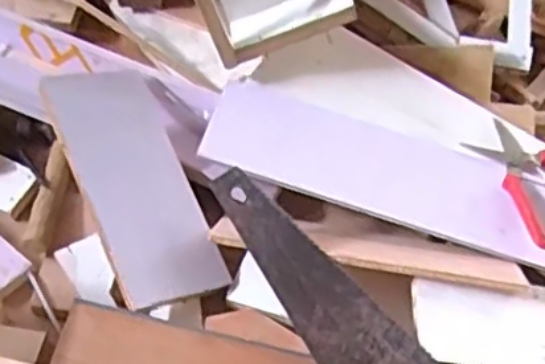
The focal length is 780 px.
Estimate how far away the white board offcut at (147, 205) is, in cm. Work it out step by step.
Edge pixels: (80, 73), (176, 303)
Actual span ≈ 27.9 cm
Span in pixels = √((176 - 80)² + (303 - 73)²) = 249 px
Distance = focal length × actual span / span in pixels = 780 × 27.9 / 249 = 87.4 cm
